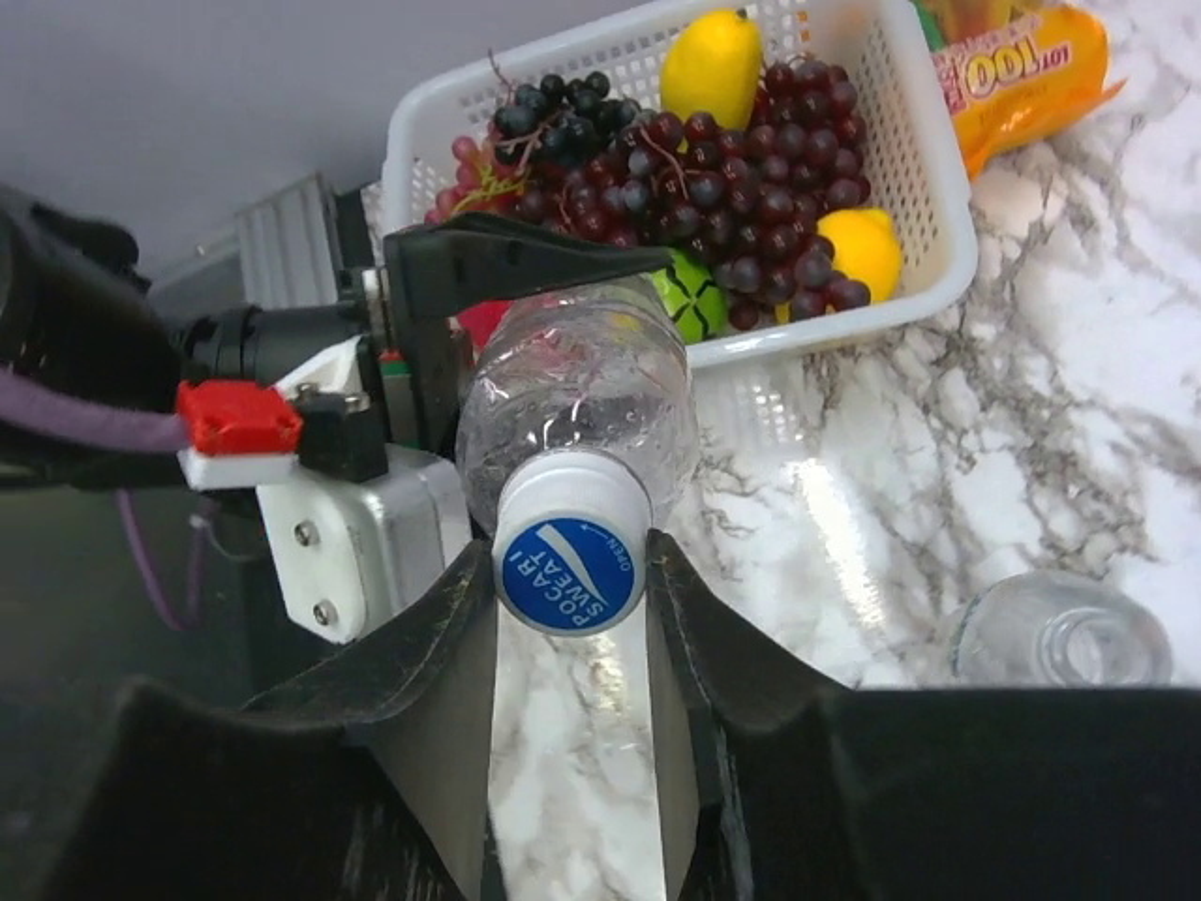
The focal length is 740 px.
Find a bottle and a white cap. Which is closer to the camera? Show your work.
Bottle: pixel (577, 423), depth: about 16.0 cm
White cap: pixel (573, 515), depth: about 12.6 cm
Comparison: 12.6 < 16.0
Answer: white cap
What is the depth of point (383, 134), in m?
0.657
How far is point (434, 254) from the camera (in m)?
0.187
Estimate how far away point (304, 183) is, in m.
0.683
